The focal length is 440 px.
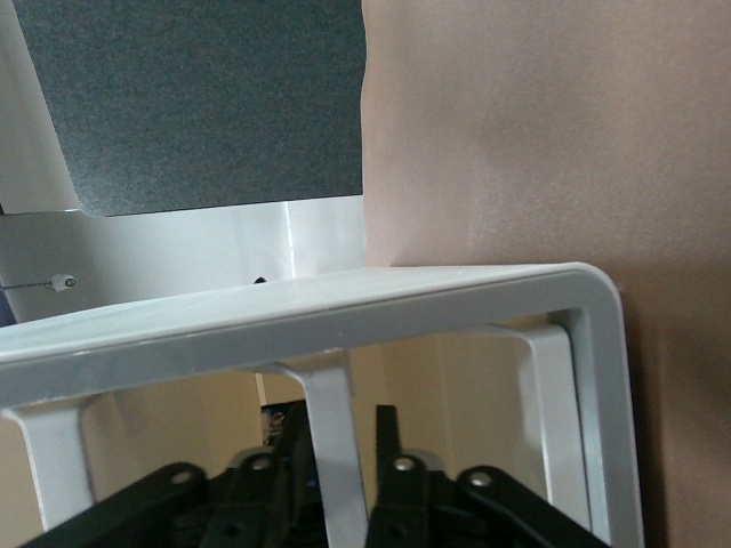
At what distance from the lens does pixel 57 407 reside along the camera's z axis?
107mm

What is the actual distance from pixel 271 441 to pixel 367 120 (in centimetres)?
40.7

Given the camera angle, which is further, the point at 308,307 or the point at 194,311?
the point at 194,311

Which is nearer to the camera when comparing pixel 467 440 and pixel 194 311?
pixel 194 311

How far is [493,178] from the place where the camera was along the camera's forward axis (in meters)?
0.214

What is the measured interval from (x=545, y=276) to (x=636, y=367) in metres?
0.046

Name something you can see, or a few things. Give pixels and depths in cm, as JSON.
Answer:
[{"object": "thin upright white bar", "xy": [329, 445], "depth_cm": 12.0}]

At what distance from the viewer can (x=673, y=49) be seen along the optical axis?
112 millimetres

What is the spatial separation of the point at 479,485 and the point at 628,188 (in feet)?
0.313

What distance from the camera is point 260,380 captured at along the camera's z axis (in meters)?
0.172

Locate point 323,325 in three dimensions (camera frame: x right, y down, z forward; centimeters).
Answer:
(-1.1, 1.2, 11.2)

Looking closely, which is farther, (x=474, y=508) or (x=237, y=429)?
(x=237, y=429)

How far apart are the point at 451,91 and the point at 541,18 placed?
3.64 inches

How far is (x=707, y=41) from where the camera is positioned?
0.103 m

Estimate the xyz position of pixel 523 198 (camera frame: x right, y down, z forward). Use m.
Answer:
(0.067, -0.035, 0.190)

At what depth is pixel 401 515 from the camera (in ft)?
0.298

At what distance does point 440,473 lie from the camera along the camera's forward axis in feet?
0.402

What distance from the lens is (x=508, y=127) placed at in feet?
0.642
